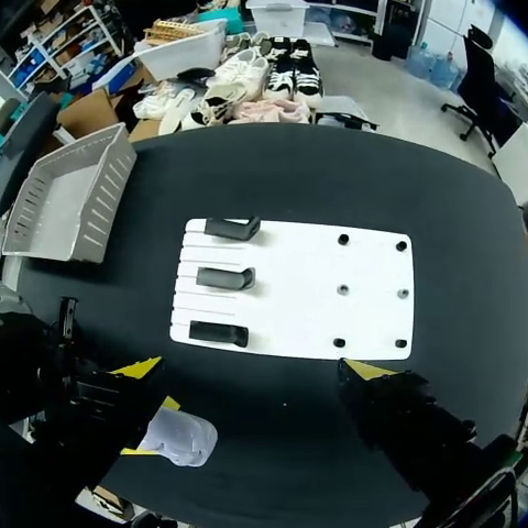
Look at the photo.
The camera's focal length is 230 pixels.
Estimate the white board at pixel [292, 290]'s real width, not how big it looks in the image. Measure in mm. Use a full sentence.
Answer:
The breadth of the white board at pixel [292, 290] is about 159 millimetres.
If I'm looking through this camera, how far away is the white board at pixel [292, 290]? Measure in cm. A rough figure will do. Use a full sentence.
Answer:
Looking through the camera, the white board at pixel [292, 290] is about 26 centimetres away.
